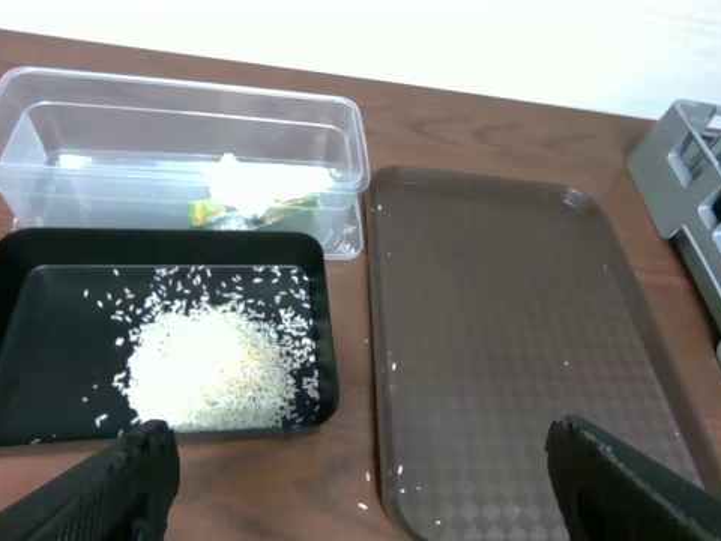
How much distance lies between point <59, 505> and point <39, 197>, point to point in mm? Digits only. 417
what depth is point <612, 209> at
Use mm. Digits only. 621
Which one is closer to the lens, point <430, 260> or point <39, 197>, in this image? point <39, 197>
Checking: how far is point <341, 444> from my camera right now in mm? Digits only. 386
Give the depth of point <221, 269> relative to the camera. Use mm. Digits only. 463
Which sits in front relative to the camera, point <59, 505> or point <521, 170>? point <59, 505>
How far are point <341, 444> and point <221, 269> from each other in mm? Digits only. 197
